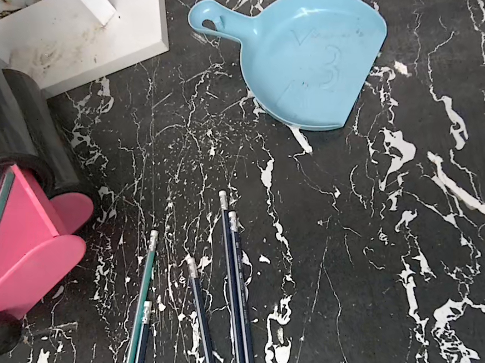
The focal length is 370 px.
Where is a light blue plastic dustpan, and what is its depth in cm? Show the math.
Pixel: (312, 42)
Endpoints: (198, 2), (364, 81)
Apparent size = √((364 - 198)² + (81 - 2)²) = 184 px
Physical size ≈ 19.9 cm
Depth = focal length · physical size / apparent size = 370 · 19.9 / 184 = 40.0 cm
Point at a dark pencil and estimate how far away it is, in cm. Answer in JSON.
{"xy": [194, 278], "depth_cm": 34.5}
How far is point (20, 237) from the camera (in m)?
0.317
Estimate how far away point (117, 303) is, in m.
0.365
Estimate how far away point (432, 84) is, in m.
0.350
